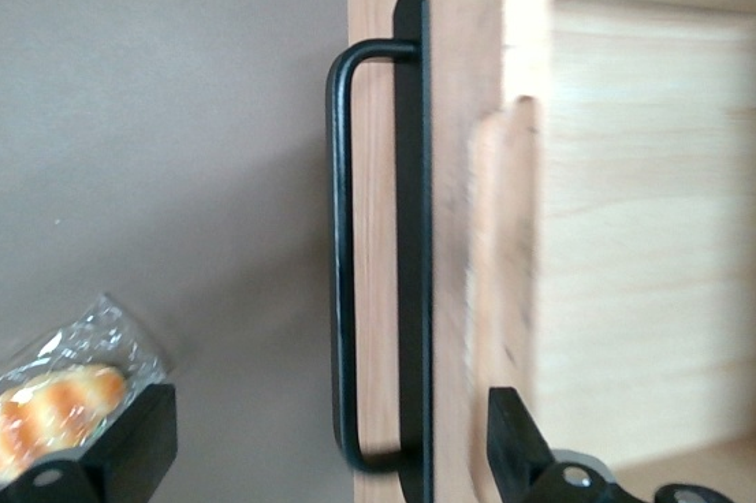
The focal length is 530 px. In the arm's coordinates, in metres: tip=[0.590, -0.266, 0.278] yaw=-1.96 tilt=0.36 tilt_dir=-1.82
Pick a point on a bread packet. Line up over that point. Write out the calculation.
Bread packet: pixel (22, 403)
Spot straight below the gripper: (230, 228)
Error right in the image ~ -0.148 m
Error up in the image ~ -0.111 m
Image right, in the arm's axes = (cos(yaw), sin(yaw)) = (cos(-1.96), sin(-1.96)) = (-0.379, -0.925)
Image up, in the arm's axes = (-sin(yaw), cos(yaw)) = (0.925, -0.379)
Move = error right * image right + error up * image up = -0.148 * (-0.379, -0.925) + (-0.111) * (0.925, -0.379) = (-0.047, 0.179) m
Goal = tip + move = (0.590, -0.266) + (-0.047, 0.179) = (0.543, -0.087) m
Length of the move = sqrt((-0.047)**2 + 0.179**2) = 0.185 m
Lined up to begin with (within 0.02 m)? 0.185 >= 0.02, so no
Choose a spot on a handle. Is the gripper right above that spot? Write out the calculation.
Handle: pixel (341, 274)
Spot straight below the gripper: (230, 228)
Error right in the image ~ 0.011 m
Error up in the image ~ 0.023 m, ignoring height (the point only appears below the landing spot because of the viewpoint)
Image right, in the arm's axes = (cos(yaw), sin(yaw)) = (cos(-1.96), sin(-1.96)) = (-0.379, -0.925)
Image up, in the arm's axes = (-sin(yaw), cos(yaw)) = (0.925, -0.379)
Move = error right * image right + error up * image up = 0.011 * (-0.379, -0.925) + 0.023 * (0.925, -0.379) = (0.017, -0.019) m
Goal = tip + move = (0.590, -0.266) + (0.017, -0.019) = (0.607, -0.285) m
Length of the move = sqrt(0.017**2 + (-0.019)**2) = 0.025 m
Lined up (within 0.02 m)? 0.025 >= 0.02, so no
